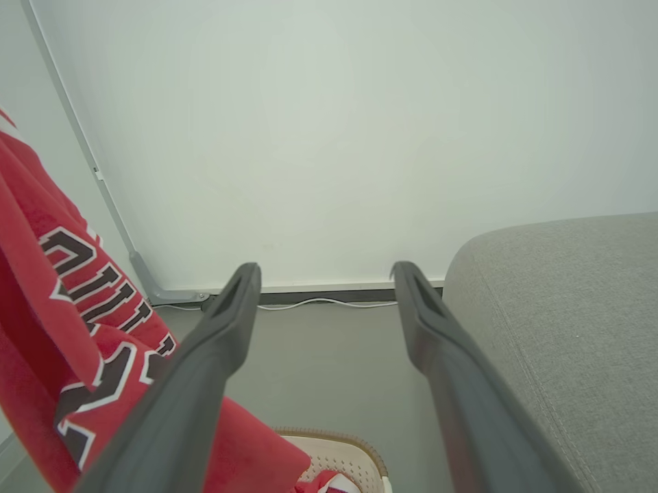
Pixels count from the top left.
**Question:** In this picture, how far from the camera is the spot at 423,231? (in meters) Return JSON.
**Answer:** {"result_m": 0.856}

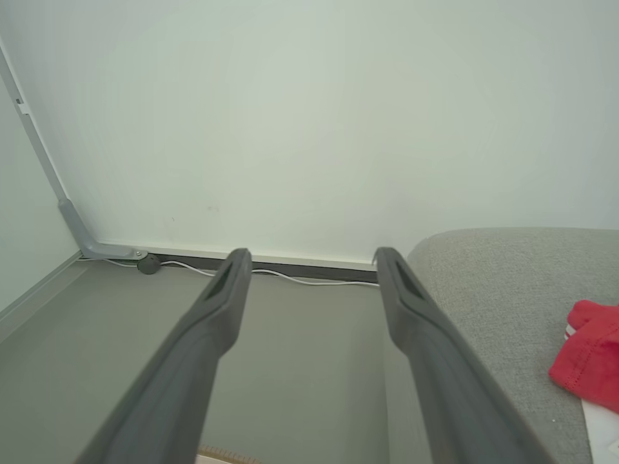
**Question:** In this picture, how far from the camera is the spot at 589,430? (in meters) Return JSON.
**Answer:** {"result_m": 0.206}

